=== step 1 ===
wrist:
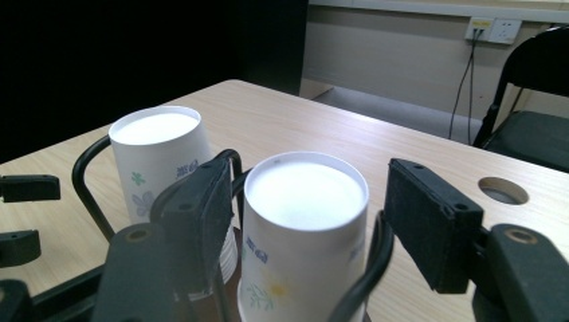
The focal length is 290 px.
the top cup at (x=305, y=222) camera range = 115 mm
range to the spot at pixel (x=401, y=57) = 1392 mm
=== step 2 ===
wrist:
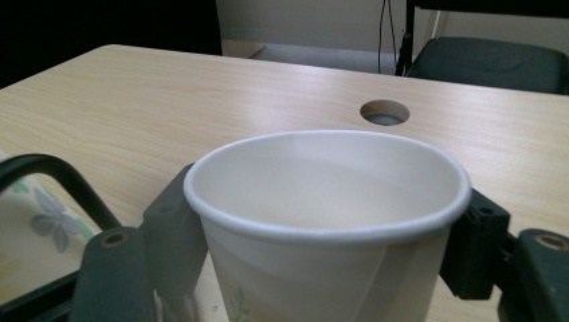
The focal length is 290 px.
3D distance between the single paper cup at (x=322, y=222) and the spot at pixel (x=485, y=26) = 1345 mm
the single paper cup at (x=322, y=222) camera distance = 101 mm
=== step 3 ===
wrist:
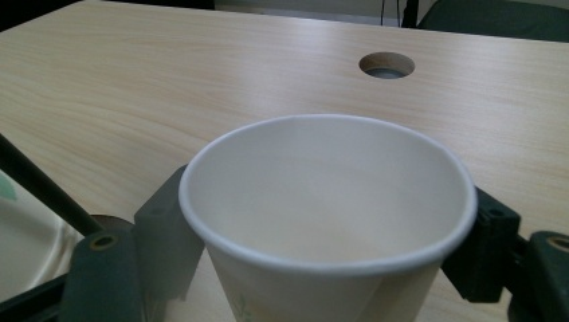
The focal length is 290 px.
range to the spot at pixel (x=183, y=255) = 73 mm
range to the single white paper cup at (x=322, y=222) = 97 mm
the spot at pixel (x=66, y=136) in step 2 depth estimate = 324 mm
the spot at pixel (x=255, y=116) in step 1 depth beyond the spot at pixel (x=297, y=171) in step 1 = 365 mm
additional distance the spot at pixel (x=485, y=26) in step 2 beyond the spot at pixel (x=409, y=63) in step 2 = 197 mm
